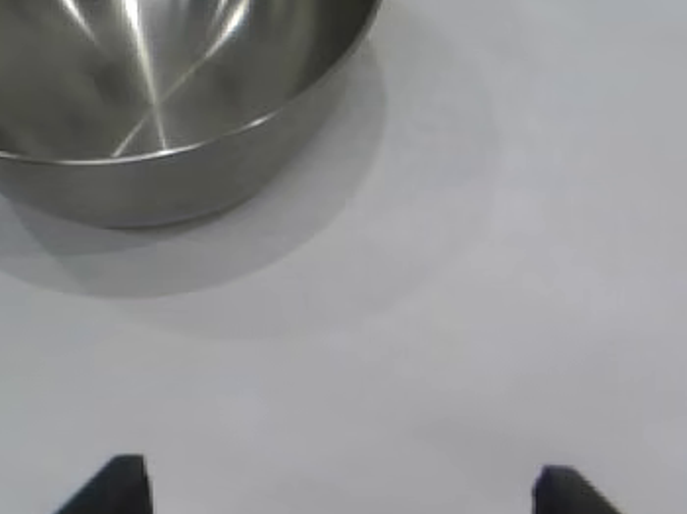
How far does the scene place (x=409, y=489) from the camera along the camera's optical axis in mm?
266

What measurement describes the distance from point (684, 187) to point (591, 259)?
1.73 inches

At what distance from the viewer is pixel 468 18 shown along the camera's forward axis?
0.370 m

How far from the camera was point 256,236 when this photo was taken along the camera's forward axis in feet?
1.030

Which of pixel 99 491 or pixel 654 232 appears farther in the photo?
pixel 654 232

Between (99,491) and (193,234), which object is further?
(193,234)

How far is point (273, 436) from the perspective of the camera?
0.902ft

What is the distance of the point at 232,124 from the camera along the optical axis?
338 millimetres

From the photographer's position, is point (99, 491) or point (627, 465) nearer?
point (99, 491)

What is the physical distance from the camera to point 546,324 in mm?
295

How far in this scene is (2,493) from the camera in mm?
266

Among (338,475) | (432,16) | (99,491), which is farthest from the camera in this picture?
(432,16)

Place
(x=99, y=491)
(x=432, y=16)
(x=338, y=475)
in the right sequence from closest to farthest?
(x=99, y=491) < (x=338, y=475) < (x=432, y=16)

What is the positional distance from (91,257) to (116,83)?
0.230 feet

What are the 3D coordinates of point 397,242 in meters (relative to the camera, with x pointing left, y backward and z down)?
(-0.017, -0.312, -0.005)

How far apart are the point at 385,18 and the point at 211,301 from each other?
0.135 metres

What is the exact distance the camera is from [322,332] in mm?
294

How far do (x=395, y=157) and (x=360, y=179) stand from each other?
0.015m

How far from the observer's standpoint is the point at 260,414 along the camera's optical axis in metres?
0.279

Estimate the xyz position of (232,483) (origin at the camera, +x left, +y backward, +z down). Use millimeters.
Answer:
(29, -267, 60)

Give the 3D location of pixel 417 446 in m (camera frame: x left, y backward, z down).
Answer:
(-0.020, -0.273, 0.052)

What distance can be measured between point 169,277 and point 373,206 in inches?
2.67

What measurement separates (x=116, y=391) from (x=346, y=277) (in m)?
0.075
